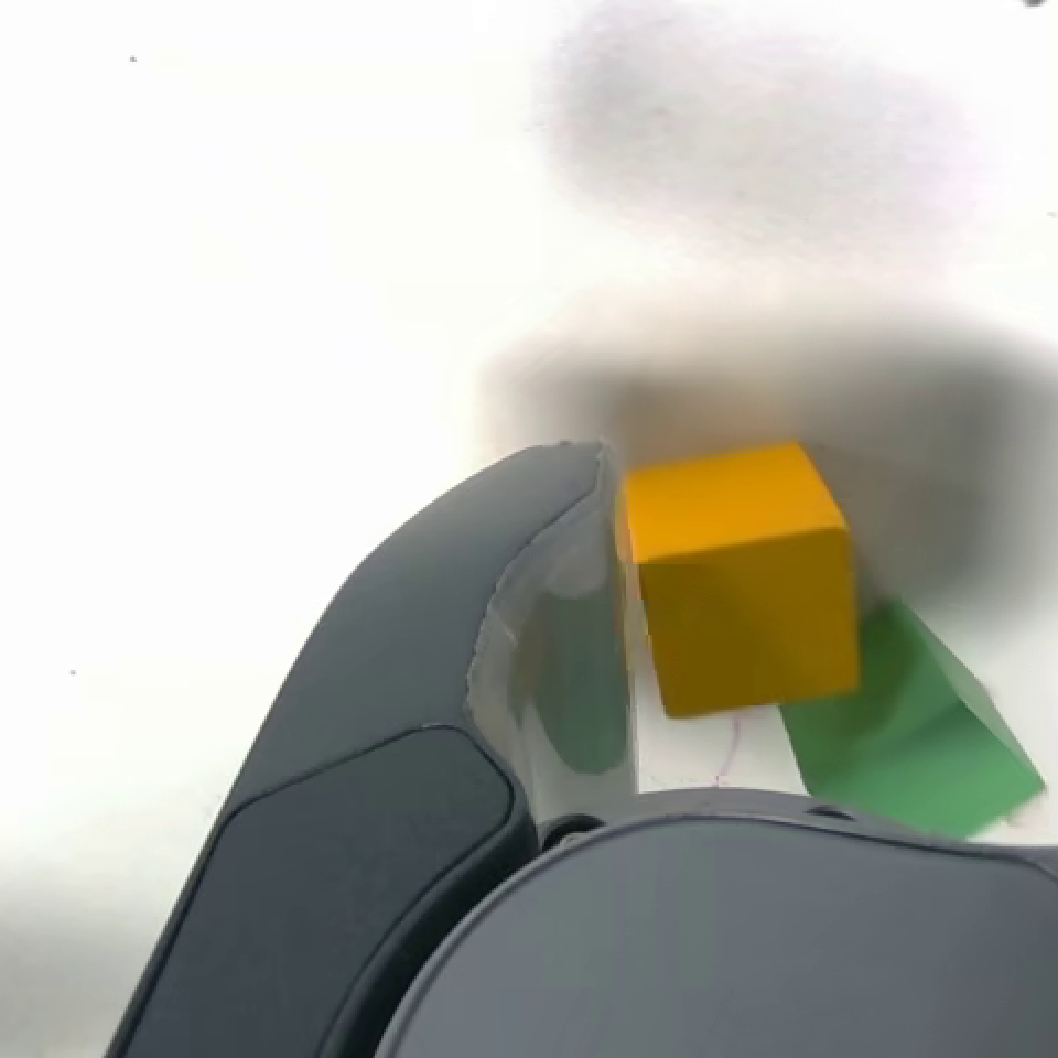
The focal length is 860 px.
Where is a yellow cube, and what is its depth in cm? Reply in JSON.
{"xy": [741, 552], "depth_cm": 15.8}
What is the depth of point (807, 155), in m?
0.163
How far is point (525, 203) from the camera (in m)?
0.166
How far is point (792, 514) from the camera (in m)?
0.163
